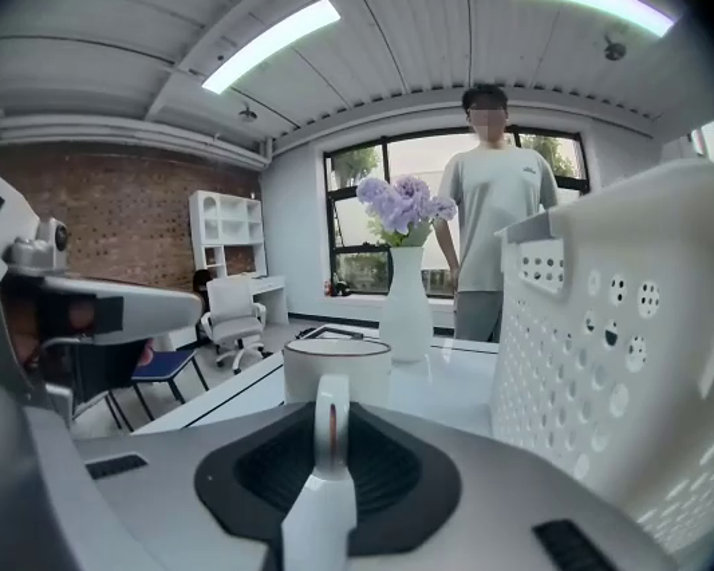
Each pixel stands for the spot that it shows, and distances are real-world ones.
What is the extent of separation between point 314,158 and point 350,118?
2.467 ft

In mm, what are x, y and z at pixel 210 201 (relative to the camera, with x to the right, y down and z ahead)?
(-1790, -1094, 2092)

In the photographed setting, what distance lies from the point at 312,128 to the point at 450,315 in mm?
3108

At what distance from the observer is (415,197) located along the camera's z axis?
0.28 meters

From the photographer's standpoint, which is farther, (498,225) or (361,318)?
(361,318)

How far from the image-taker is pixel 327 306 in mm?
2967

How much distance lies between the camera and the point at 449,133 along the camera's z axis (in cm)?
221.2

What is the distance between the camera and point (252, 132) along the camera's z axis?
2.37m

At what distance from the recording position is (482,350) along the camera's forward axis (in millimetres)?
387

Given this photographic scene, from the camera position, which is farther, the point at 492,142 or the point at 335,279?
the point at 335,279

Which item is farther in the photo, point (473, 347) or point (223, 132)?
point (223, 132)

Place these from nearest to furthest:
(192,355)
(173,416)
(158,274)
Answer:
(173,416), (192,355), (158,274)

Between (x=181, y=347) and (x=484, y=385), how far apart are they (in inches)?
114.37

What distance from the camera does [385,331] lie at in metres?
0.38

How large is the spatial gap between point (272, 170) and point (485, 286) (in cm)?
340.2

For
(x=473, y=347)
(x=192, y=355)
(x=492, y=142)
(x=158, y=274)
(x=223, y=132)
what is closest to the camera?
(x=473, y=347)

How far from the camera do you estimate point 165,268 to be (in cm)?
179.4

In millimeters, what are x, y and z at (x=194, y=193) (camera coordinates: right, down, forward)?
(-1913, -1163, 1919)

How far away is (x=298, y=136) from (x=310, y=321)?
9.217 ft

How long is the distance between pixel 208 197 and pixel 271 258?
1.38m

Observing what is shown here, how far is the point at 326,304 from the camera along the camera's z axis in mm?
2976

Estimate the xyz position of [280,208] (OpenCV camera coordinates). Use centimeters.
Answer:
(-117.9, -123.5, 298.2)

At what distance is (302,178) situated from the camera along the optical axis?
9.127 feet
